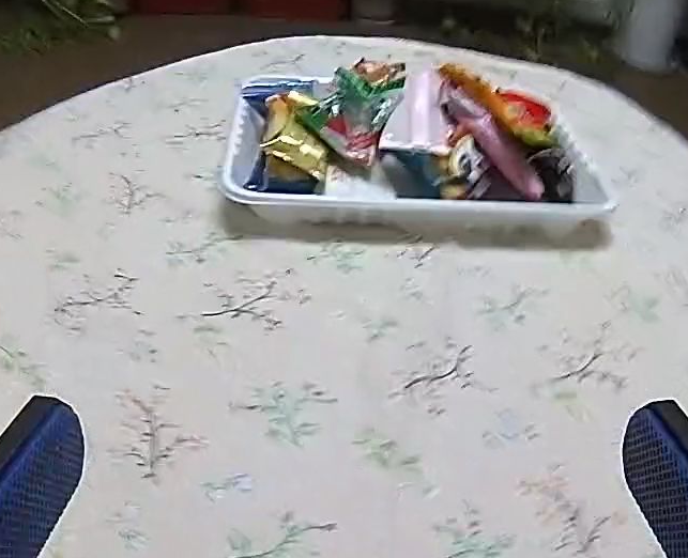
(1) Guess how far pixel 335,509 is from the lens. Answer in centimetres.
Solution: 29.5 centimetres
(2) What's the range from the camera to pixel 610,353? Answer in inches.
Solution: 15.4 inches
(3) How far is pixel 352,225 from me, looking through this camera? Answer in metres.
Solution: 0.469 metres
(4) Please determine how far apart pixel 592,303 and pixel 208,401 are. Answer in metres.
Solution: 0.260 metres
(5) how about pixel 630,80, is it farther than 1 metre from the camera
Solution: Yes
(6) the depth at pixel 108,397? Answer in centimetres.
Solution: 33.2 centimetres
